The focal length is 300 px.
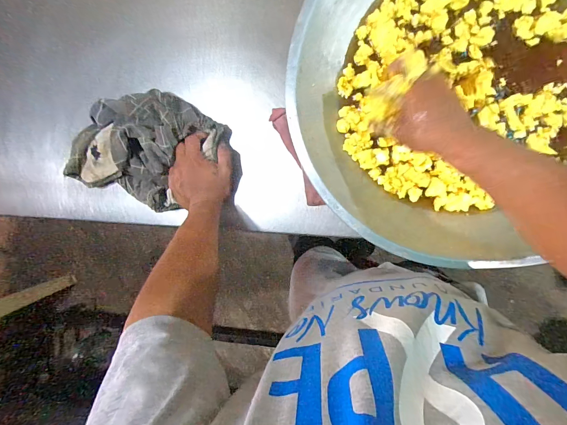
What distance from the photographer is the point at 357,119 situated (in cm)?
46.3

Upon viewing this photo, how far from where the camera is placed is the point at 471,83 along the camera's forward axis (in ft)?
1.424

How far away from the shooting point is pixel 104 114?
19.86 inches

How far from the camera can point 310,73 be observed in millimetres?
407

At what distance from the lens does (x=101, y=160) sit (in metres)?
0.514

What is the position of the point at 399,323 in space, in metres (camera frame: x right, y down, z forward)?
(0.102, 0.098, 0.268)

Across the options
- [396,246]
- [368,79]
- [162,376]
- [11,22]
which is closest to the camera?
[162,376]

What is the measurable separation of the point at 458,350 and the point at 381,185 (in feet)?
0.861

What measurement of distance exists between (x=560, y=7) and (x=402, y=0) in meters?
0.210

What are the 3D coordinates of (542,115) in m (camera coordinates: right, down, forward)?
(0.365, -0.138, 0.424)

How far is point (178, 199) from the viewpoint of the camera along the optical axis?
1.693 ft

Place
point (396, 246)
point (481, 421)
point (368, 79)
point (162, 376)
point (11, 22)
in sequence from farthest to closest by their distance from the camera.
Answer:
point (11, 22), point (368, 79), point (396, 246), point (162, 376), point (481, 421)

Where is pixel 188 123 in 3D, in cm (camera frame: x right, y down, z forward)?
(-16.2, -15.3, 49.7)

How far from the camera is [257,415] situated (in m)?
0.201

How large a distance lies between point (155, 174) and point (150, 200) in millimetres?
48

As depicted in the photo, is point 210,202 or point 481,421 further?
point 210,202

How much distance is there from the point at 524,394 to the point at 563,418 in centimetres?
2.1

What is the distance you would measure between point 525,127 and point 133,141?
60.5 cm

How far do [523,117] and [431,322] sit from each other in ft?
1.130

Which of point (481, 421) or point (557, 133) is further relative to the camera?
point (557, 133)

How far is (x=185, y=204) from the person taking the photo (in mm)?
510

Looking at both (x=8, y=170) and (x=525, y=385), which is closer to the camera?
(x=525, y=385)

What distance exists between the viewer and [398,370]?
0.731 feet
